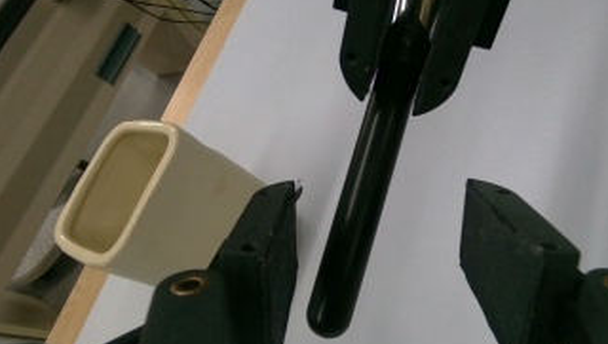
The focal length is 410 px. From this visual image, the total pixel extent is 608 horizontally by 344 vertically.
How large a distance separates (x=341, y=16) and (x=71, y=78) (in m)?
1.208

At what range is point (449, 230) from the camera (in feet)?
0.717

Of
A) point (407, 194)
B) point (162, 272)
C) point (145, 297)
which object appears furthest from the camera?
point (145, 297)

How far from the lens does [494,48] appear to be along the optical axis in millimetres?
257

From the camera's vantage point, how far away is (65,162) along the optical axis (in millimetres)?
1333

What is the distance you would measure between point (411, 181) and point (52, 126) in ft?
4.358

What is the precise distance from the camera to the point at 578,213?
184mm

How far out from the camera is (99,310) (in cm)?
37.8

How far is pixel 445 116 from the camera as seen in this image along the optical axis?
25.5 centimetres

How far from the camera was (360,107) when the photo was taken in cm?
30.3

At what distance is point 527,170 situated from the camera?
0.208m

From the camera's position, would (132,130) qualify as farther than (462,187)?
Yes

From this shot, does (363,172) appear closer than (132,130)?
Yes

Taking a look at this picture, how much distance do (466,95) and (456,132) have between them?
0.087 feet

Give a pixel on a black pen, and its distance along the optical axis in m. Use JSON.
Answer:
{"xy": [361, 191], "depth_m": 0.107}

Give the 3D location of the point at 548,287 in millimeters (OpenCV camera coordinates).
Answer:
(42, 20, 67)

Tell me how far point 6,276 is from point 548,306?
1.498m

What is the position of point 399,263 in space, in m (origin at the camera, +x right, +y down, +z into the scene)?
(0.054, 0.051, 0.227)
